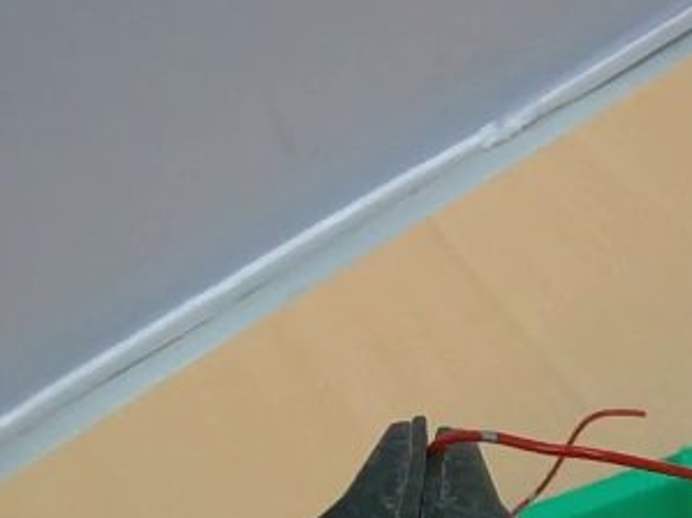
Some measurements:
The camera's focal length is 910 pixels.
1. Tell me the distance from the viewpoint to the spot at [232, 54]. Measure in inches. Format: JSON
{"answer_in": 17.0}
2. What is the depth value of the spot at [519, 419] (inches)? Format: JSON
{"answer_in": 16.0}
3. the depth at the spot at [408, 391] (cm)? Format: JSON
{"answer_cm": 43.5}
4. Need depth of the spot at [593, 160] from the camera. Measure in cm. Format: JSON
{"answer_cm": 48.3}
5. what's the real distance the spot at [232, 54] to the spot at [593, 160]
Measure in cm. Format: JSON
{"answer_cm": 19.5}
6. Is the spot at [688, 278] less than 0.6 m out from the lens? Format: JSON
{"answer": true}
